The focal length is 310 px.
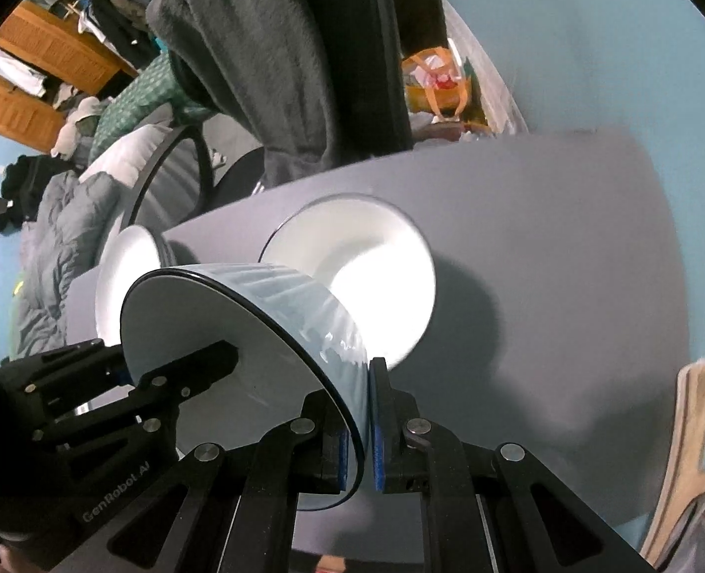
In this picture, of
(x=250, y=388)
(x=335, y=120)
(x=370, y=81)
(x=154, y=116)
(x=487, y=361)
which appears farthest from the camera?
(x=154, y=116)

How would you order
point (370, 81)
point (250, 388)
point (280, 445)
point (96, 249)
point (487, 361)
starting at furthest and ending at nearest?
point (96, 249) → point (370, 81) → point (487, 361) → point (250, 388) → point (280, 445)

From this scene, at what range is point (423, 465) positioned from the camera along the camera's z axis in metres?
0.068

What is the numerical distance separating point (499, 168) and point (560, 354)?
15.9 cm

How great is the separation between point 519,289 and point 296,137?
383 millimetres

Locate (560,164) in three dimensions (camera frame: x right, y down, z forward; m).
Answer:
(0.181, -0.106, 0.208)

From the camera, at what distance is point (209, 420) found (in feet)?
0.473

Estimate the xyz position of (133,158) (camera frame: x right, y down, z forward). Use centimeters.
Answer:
(-81.3, -47.5, 85.5)

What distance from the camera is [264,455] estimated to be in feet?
0.224

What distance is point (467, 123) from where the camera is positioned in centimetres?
60.7

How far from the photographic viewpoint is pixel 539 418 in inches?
7.67

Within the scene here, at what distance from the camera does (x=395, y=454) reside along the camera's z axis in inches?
2.85

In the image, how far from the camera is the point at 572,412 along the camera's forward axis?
185 millimetres

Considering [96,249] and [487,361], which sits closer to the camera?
[487,361]

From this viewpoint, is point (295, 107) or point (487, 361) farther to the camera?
point (295, 107)

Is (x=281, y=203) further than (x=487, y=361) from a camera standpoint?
Yes

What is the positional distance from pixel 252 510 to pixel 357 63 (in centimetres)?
34.0

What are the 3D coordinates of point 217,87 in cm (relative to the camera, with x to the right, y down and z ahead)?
(-21.6, -31.5, 38.1)

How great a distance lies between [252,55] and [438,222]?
305 millimetres

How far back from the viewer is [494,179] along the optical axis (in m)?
0.225

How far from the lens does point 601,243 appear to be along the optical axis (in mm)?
191

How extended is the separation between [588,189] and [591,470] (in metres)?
0.243

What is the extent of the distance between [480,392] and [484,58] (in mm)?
686
